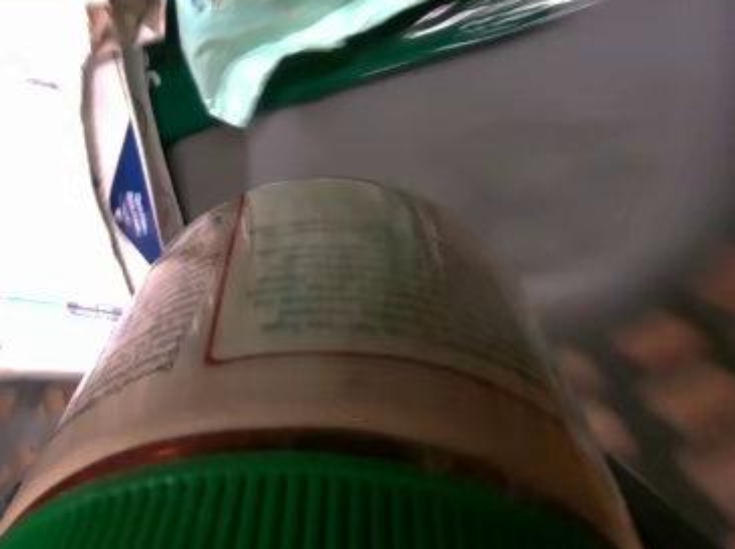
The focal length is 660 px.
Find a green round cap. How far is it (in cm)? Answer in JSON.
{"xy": [254, 529], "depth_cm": 5.2}
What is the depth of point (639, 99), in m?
0.17
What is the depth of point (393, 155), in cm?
17.9
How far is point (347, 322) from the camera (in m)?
0.07
